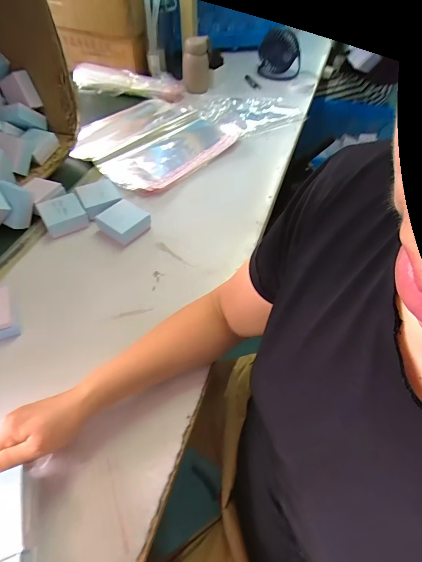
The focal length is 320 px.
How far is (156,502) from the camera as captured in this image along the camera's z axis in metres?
0.375

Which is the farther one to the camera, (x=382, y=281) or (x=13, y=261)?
(x=13, y=261)

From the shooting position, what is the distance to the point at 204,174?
30.32 inches

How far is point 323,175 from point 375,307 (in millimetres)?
124

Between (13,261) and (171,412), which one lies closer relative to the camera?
(171,412)

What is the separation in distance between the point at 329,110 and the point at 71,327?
1.588 meters

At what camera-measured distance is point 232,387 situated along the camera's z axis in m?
0.585

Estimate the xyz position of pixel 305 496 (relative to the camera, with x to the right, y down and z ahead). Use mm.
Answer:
(73, 168, 251)

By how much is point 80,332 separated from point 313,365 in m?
0.379

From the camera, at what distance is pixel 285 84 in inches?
44.89

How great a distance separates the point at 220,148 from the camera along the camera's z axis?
32.07 inches

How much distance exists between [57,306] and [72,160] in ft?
1.441

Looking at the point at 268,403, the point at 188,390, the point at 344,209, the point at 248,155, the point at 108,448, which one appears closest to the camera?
the point at 344,209

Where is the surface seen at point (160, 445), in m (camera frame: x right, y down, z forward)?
(-0.063, 0.207, 0.407)

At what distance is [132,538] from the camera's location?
35.4cm

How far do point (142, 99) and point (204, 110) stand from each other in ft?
0.663

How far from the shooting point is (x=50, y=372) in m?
0.482

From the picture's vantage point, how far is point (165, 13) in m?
1.044

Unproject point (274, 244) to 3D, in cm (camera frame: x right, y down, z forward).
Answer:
(6.2, -3.6, 31.7)

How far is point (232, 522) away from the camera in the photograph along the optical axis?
459 mm

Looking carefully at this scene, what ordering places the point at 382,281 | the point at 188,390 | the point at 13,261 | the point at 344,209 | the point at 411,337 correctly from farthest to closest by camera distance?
the point at 13,261
the point at 188,390
the point at 344,209
the point at 382,281
the point at 411,337

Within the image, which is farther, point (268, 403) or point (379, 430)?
point (268, 403)

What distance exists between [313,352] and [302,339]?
0.016 metres
